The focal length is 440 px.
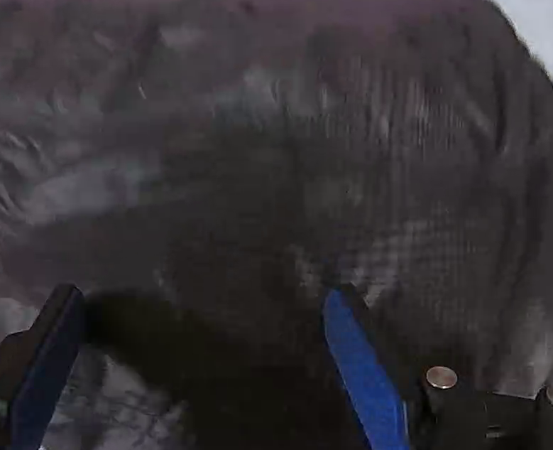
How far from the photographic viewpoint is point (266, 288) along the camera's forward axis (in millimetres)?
141

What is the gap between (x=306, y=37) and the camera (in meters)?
0.214

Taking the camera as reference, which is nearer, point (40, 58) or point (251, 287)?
point (251, 287)

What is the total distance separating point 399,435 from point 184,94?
0.544 feet

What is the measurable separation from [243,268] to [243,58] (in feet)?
0.366

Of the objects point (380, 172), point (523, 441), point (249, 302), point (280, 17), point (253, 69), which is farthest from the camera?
point (280, 17)

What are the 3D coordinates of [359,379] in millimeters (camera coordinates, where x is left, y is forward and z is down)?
(-20, 95, 35)

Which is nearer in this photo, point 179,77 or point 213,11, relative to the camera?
point 179,77

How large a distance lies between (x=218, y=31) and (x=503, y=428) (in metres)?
0.219

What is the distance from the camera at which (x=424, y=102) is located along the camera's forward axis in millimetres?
187

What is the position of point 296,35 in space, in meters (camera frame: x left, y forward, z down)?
(-0.013, 0.216, -0.099)

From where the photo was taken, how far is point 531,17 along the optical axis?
30.1cm

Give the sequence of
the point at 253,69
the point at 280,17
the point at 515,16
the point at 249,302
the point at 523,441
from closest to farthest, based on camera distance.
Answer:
the point at 523,441 < the point at 249,302 < the point at 253,69 < the point at 280,17 < the point at 515,16

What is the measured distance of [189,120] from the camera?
0.589 ft

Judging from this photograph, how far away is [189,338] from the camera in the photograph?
0.132m

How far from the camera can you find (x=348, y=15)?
0.754ft

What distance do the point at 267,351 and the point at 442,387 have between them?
64 mm

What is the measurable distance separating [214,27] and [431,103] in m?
0.123

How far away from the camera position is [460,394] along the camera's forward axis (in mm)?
76

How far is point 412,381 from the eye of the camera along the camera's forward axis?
3.18 inches

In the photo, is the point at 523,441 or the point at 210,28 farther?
the point at 210,28

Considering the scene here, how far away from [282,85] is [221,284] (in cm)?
9.8

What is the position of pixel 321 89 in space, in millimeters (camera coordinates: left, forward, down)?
(-22, 190, -60)
